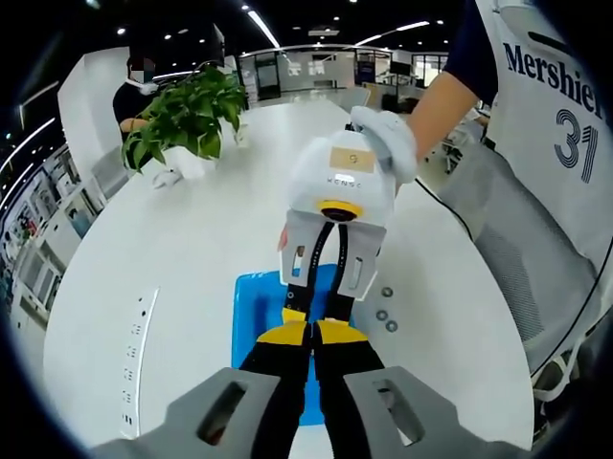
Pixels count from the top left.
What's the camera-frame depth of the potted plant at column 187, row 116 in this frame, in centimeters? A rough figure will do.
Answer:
Roughly 37 cm.
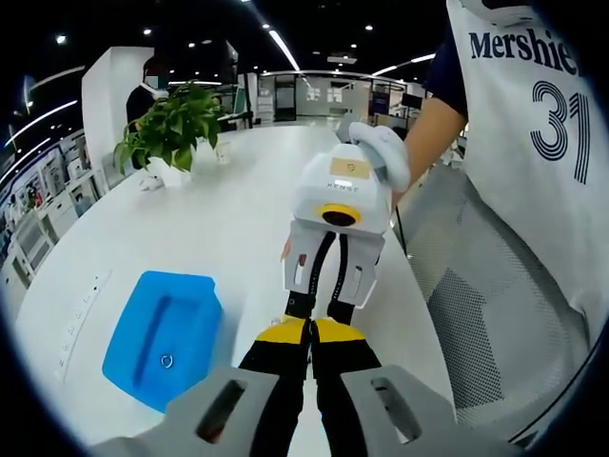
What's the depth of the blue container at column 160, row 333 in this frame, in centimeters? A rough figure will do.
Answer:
Roughly 19 cm.
